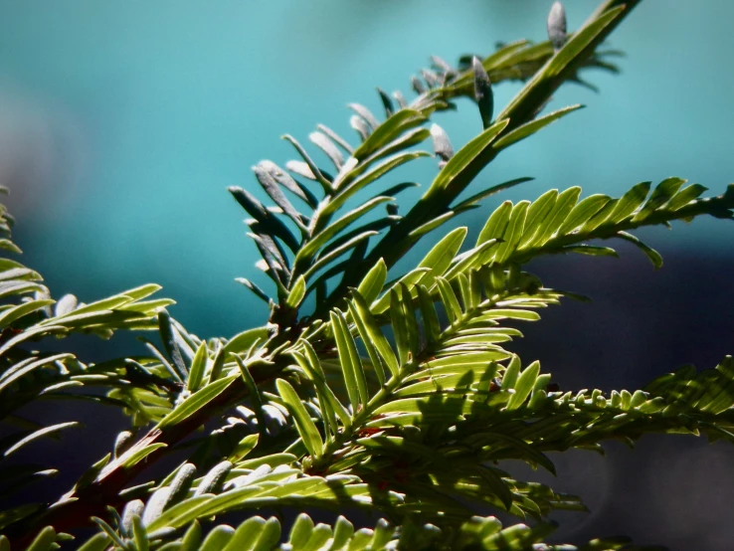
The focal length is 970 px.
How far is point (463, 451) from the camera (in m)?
0.135
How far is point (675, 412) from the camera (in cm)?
13.4
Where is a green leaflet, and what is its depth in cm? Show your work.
Pixel: (370, 179)
Edges: (322, 211), (425, 151)
Apparent span = √((425 − 322)² + (211 − 151)²) = 119 px
Physical span ≈ 2.0 cm
Depth = focal length × physical span ÷ apparent span = 970 × 2.0 ÷ 119 = 16.3 cm
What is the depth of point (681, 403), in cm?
13.5
